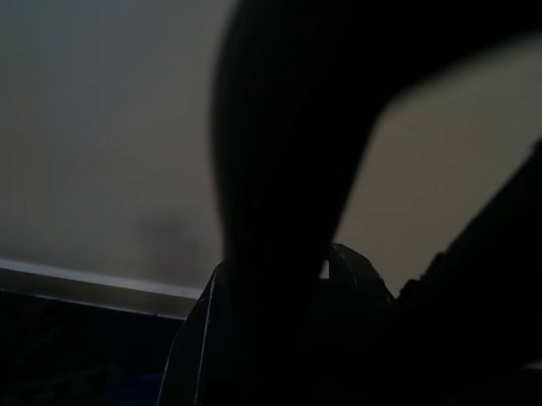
Q1. What's the range from the camera to the spot at pixel (45, 291) in cm? Just the number.
A1. 75.9

Q2. Can you tell me whether the spot at pixel (163, 390) or the spot at pixel (358, 257) is closer to the camera?
A2. spot at pixel (163, 390)

Q3. What's the distance to the spot at pixel (221, 318) from the camera position in cm? Just the number.
A3. 7.4

Q4. Estimate the camera's range to the spot at pixel (208, 343). (Unit: cm) Just the number.
A4. 7.0

Q5. Distance of the spot at pixel (44, 294) from the lens in cm? Just the number.
A5. 76.5

